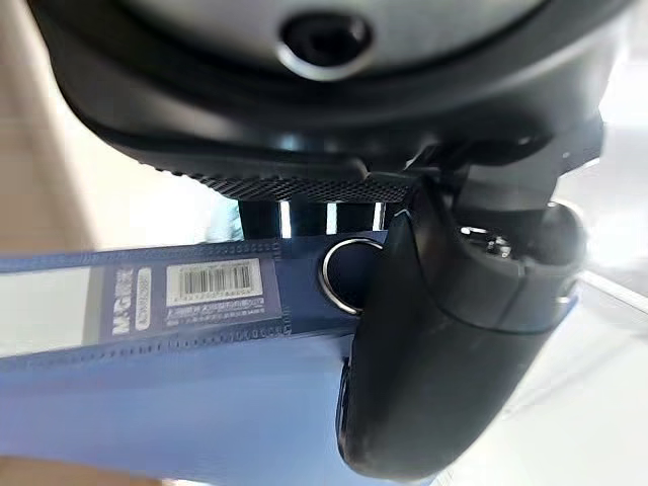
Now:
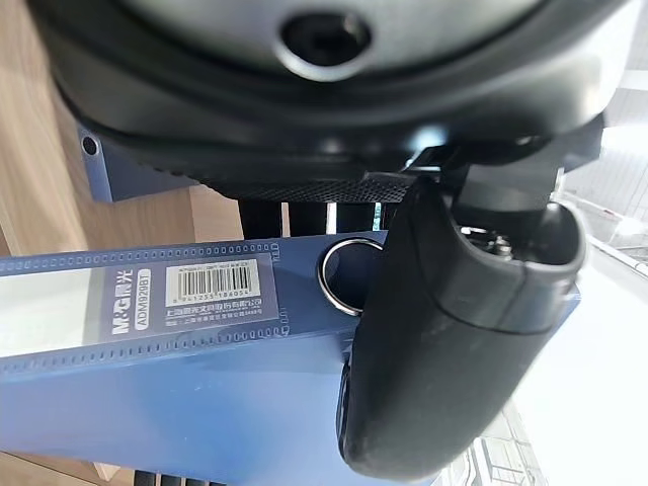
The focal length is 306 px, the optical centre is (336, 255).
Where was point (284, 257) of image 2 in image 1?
moved
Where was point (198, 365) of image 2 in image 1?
moved
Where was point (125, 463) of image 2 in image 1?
out of view
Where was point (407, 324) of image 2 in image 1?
on the gripper
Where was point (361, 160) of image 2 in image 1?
on the gripper
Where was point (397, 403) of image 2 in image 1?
on the gripper
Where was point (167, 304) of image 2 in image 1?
moved
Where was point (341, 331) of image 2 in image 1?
moved
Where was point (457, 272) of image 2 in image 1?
on the gripper
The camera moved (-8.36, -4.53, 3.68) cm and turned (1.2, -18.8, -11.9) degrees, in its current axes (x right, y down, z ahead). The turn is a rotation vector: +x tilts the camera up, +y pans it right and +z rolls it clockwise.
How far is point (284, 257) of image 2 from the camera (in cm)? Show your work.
Same point in image 1: it moved, so can't triangulate
Depth by eye ≈ 11.2 cm
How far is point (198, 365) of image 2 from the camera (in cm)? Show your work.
Same point in image 1: it moved, so can't triangulate
Depth by eye ≈ 10.3 cm
